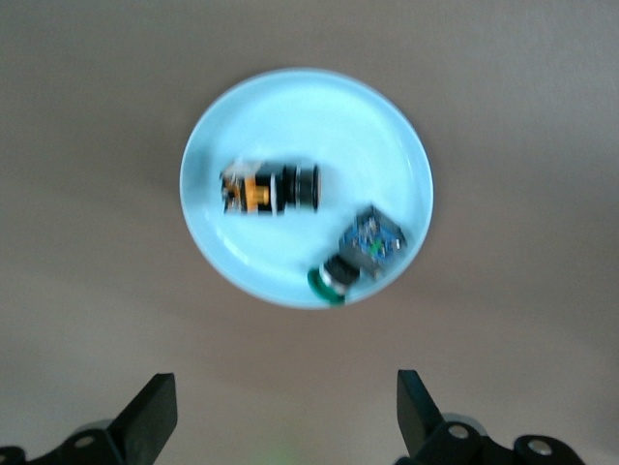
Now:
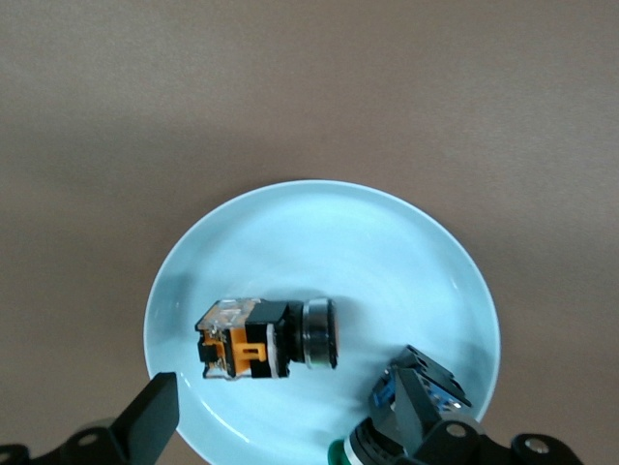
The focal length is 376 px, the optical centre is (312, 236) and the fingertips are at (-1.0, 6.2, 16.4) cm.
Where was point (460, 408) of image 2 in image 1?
[400, 248]
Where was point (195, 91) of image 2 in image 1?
out of view
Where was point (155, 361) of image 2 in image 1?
[187, 200]
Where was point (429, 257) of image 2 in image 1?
[392, 138]
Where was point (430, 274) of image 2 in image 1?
[392, 153]
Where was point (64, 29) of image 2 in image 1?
out of view
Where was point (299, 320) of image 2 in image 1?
[293, 177]
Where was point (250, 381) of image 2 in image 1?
[255, 218]
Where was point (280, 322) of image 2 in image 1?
[280, 177]
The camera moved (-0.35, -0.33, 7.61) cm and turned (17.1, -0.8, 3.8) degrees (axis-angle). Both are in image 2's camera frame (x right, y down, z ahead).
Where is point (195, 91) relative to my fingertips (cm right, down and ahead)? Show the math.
In image 1: out of view, so can't triangulate
Depth by eye ≈ 18.8 cm
Right of the camera = (x − centre x) × depth / focal length = (195 − 312) × 18.8 / 376 = -5.8 cm
Down from the camera = (y − centre y) × depth / focal length = (91 − 236) × 18.8 / 376 = -7.2 cm
Offset = (right, down, depth) − fingertips = (-5.8, -7.2, 18.8) − (-1.0, 6.2, 16.4) = (-4.8, -13.4, 2.4) cm
Would closing now pinch that exact spot? no
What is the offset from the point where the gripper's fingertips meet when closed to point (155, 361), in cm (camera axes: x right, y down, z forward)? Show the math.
In image 1: (187, 200)
Lens distortion: small
Without the rotation = (187, 200) rotated by (-17.1, 0.8, -3.8) degrees = (192, 322)
Shift in y = 322 − 361 = -39 px
Pixels from centre = 322 − 236 = 86 px
Depth = (focal length × move down − pixels from centre × move ahead) / shift = (376 × (-0.33) − 86 × 7.61) / (-39) = (-124.08 − 654.46) / (-39) = -778.54 / (-39) = 20.0 cm
Right of the camera = (x − centre x) × depth / focal length = (155 − 312) × 20.0 / 376 = -8.4 cm
Down from the camera = (y − centre y) × depth / focal length = (361 − 236) × 20.0 / 376 = 6.6 cm
Offset = (right, down, depth) − fingertips = (-8.4, 6.6, 20.0) − (-1.0, 6.2, 16.4) = (-7.4, 0.4, 3.6) cm
Would closing now pinch that exact spot? no
